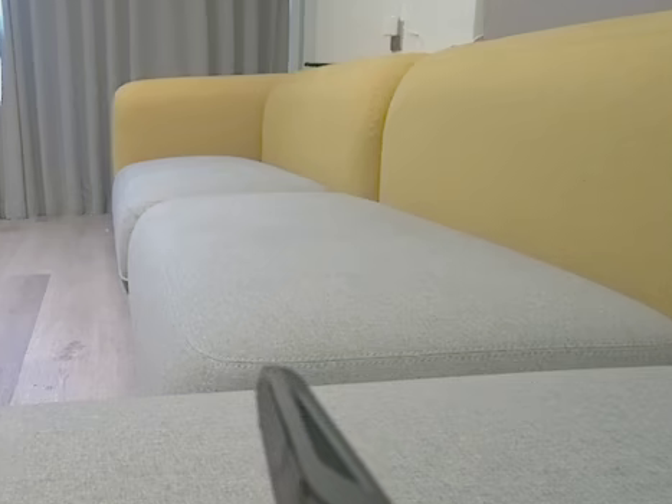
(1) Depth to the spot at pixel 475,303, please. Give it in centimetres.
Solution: 83.5 cm
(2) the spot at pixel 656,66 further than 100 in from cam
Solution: no
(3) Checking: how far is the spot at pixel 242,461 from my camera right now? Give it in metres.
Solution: 0.388 m
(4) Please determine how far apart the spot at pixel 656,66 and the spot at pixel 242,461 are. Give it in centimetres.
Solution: 83.8 cm
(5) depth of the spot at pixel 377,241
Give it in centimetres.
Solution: 111.7 cm
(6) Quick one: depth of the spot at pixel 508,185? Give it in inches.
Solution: 51.3 in
